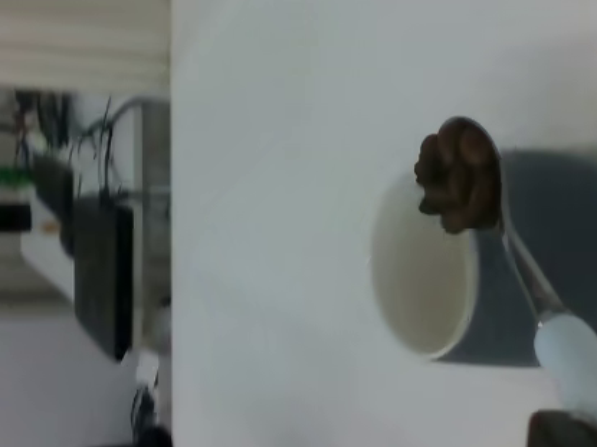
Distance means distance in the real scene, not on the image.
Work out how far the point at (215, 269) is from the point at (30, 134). 1532 mm.
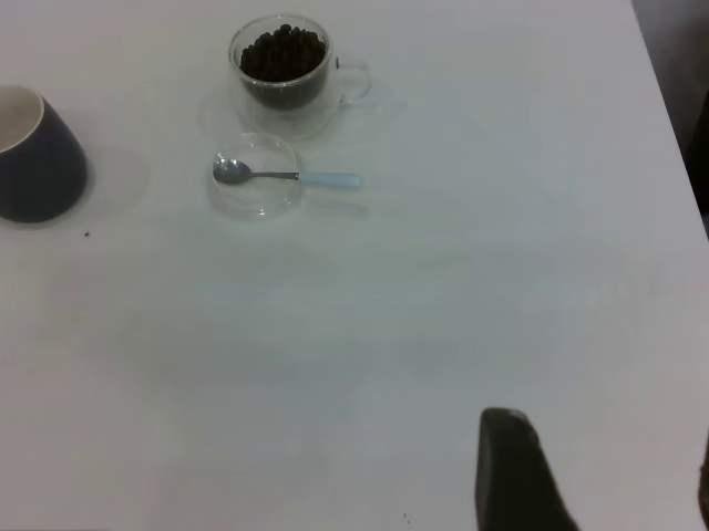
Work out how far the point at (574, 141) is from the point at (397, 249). 187 mm.
